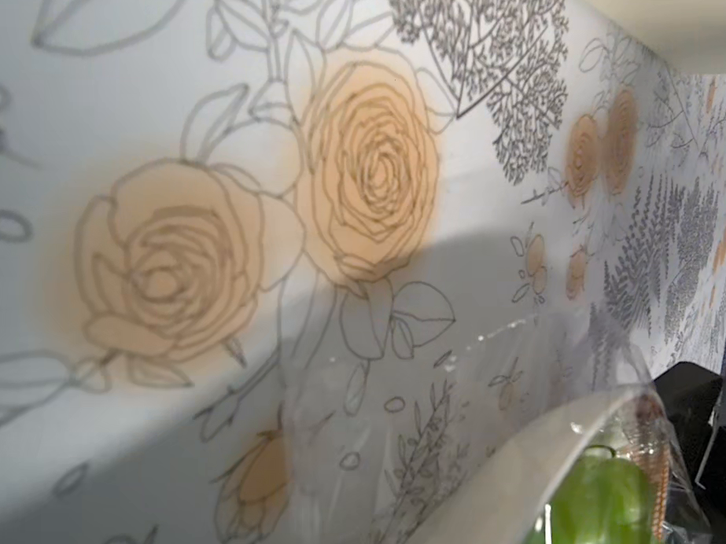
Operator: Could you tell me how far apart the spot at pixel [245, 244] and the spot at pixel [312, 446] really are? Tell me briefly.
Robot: It comes to 39 millimeters.
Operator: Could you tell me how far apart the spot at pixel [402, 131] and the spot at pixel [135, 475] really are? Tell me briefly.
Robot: It comes to 72 millimeters.
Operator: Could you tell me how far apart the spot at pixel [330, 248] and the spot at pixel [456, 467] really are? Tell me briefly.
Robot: It comes to 79 millimeters.
